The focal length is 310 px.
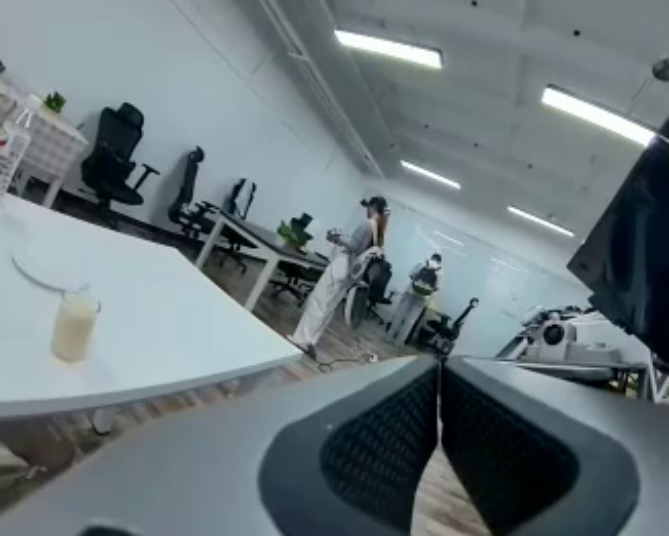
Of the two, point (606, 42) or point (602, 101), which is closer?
point (606, 42)

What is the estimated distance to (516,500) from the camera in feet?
0.212

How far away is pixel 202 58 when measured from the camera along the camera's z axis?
2995mm

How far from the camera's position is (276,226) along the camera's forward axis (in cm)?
514.1

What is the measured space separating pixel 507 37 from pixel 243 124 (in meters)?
3.277

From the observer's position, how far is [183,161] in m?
3.489

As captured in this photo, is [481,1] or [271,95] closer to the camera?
[481,1]

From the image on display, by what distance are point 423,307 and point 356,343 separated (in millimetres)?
1528

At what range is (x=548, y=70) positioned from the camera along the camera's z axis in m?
2.228

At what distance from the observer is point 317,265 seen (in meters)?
3.263

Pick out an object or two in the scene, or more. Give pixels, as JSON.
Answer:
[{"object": "cup", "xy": [76, 327]}]

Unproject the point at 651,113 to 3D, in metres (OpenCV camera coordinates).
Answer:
(3.015, -1.462, 1.730)

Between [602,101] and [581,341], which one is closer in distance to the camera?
[581,341]

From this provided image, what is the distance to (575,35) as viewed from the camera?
1675mm

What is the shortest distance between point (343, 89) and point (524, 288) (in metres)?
4.387

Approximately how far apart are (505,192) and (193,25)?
537.7 centimetres

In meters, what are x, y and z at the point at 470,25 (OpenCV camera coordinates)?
(1.214, -2.434, 2.312)

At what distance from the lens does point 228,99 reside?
350.0 cm
